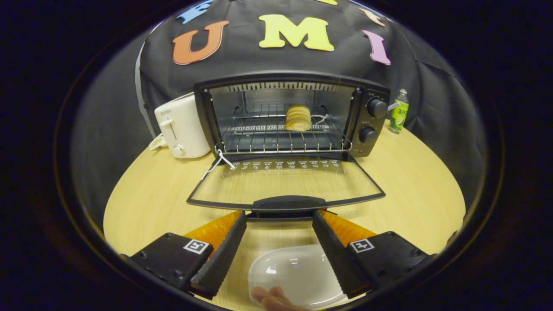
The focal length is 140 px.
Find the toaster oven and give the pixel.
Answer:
(292, 116)

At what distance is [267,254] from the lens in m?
0.139

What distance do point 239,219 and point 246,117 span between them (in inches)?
12.82

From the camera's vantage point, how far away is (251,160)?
0.270m

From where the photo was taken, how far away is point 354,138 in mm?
235

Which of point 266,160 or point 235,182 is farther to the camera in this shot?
point 266,160

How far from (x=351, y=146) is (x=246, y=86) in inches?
8.66

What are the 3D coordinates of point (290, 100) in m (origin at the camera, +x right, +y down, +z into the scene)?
(0.032, -0.209, 0.389)

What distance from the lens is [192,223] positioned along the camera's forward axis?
17.0 centimetres

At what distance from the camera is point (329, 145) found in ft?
0.851

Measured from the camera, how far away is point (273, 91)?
37.0 cm

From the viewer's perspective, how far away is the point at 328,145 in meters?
0.260

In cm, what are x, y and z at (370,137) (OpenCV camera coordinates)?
(16.9, -5.2, 22.0)

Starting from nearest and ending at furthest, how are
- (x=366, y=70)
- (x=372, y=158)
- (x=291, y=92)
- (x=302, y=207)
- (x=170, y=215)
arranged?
(x=302, y=207)
(x=170, y=215)
(x=372, y=158)
(x=291, y=92)
(x=366, y=70)

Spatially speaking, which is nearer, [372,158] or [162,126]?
[162,126]

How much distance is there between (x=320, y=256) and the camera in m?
0.133

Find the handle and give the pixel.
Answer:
(288, 203)

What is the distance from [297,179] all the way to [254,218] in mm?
126

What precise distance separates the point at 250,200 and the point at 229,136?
15.6 cm
